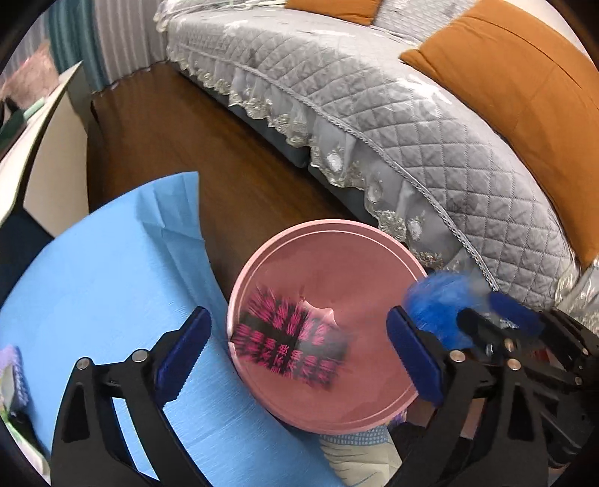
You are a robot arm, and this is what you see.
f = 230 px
A string stretched from the spot at pixel x=342, y=209 to the spot at pixel x=443, y=386 would measure 60.8 cm.
In this image, the depth of the spot at pixel x=342, y=209 is roughly 64.1 cm.
For the spot at pixel x=216, y=136 versus the spot at pixel x=443, y=386, closer to the camera is the spot at pixel x=443, y=386.
The spot at pixel x=459, y=154 appears at a camera distance of 25.0 cm.
The spot at pixel x=389, y=287 has a depth from the camera of 31.4 cm.
Looking at the spot at pixel x=458, y=248 and the spot at pixel x=169, y=240, what sits nearer the lens is the spot at pixel x=169, y=240.
